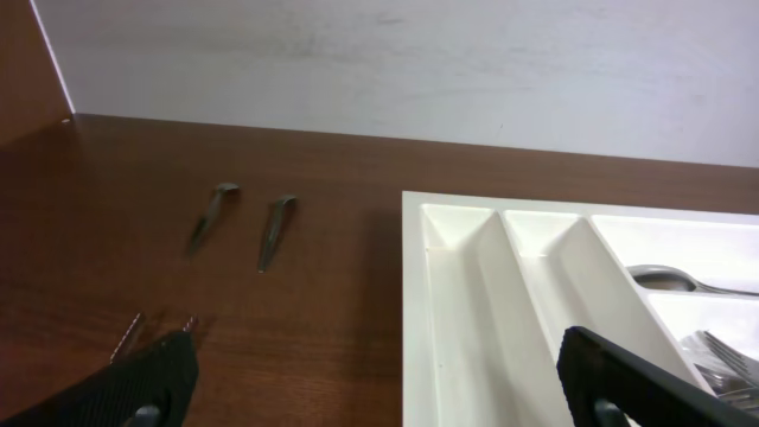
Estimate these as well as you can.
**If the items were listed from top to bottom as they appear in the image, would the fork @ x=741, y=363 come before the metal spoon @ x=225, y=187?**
no

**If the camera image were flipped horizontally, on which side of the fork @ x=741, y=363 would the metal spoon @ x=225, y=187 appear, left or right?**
right

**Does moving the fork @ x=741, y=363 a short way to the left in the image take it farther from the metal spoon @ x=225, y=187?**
no

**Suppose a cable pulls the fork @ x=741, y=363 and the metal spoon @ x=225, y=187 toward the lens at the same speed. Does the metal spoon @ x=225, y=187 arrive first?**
no

